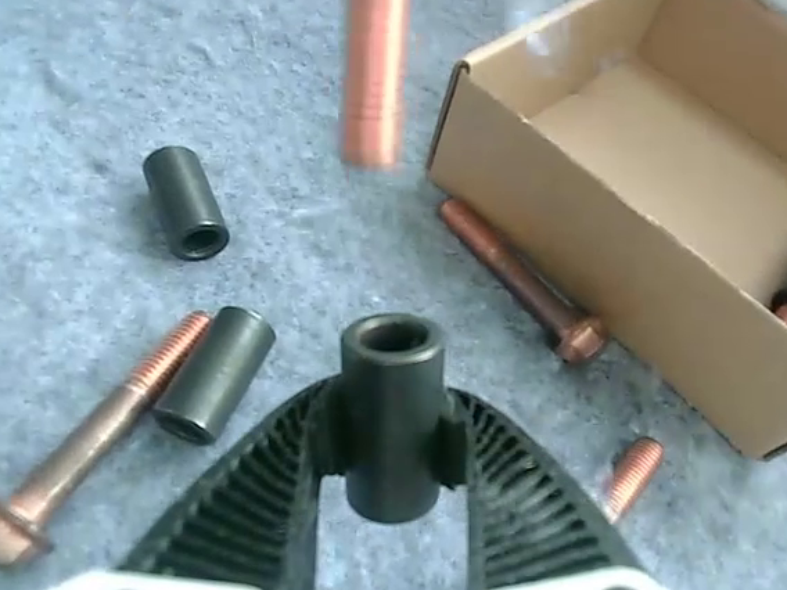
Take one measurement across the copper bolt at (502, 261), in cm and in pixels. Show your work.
Actual size: about 7.4 cm
Edge pixels: (444, 202), (594, 353)
Size in the image = sqrt((594 - 444)^2 + (353 - 202)^2) = 213 px
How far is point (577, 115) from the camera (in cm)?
27.6
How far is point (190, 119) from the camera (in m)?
0.229
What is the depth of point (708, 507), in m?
0.185
